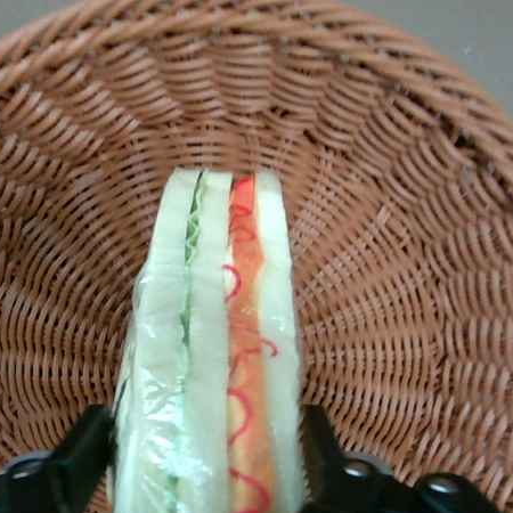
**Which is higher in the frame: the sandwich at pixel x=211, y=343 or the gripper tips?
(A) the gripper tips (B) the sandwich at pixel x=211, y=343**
B

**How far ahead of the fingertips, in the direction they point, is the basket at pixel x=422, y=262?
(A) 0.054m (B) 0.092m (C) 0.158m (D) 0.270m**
A

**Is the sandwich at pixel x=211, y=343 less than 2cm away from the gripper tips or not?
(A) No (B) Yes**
A

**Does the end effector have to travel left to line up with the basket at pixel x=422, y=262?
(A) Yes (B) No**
B

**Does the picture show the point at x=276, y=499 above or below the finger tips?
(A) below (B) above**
A

